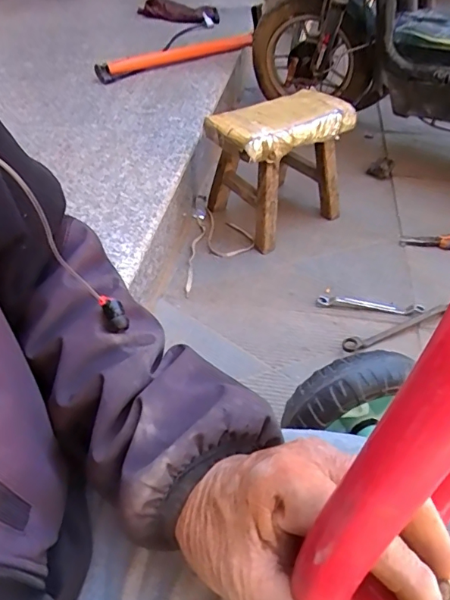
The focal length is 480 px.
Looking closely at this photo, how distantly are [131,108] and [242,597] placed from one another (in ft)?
3.81

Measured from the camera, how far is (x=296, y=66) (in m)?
1.34

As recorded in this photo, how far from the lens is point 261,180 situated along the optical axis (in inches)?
39.07

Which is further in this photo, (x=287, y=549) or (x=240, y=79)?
(x=240, y=79)

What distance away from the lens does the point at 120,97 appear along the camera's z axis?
121.2cm

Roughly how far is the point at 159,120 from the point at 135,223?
0.41 m

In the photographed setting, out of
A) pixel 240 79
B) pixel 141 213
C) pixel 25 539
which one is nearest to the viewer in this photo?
pixel 25 539

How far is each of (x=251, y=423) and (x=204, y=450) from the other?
0.03 m

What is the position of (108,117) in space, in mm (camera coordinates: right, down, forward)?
(-275, -433, 1129)

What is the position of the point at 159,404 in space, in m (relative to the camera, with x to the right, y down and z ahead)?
(-0.035, 0.057, 0.257)

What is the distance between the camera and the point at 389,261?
1011 mm

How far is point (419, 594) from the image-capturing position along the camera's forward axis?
18.0 centimetres

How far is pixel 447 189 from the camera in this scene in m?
1.20

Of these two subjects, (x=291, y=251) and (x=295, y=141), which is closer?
(x=295, y=141)

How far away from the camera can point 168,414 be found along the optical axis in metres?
0.26

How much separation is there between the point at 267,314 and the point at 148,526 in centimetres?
67.1

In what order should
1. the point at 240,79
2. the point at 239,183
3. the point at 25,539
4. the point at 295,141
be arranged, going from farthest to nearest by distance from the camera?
the point at 240,79
the point at 239,183
the point at 295,141
the point at 25,539

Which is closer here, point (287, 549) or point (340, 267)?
point (287, 549)

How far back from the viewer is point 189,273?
3.277 feet

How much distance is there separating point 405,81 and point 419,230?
35.5 cm

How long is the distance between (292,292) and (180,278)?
23.2 centimetres

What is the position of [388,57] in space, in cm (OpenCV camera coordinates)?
(37.2, -55.1, 108.6)

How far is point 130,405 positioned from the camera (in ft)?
0.87
